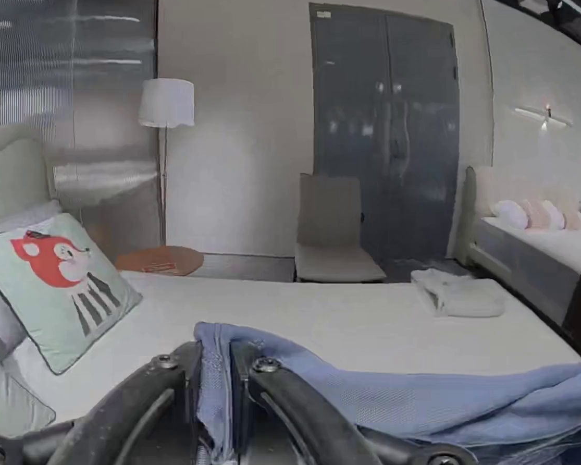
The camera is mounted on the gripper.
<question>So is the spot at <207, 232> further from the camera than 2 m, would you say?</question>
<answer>yes</answer>
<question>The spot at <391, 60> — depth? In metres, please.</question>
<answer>2.31 m</answer>
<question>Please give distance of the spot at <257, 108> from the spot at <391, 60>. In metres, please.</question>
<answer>1.31 m</answer>
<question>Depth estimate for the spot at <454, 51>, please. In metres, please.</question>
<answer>2.30 m</answer>
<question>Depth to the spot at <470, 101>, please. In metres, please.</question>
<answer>2.44 m</answer>
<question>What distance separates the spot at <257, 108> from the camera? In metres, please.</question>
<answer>2.35 m</answer>
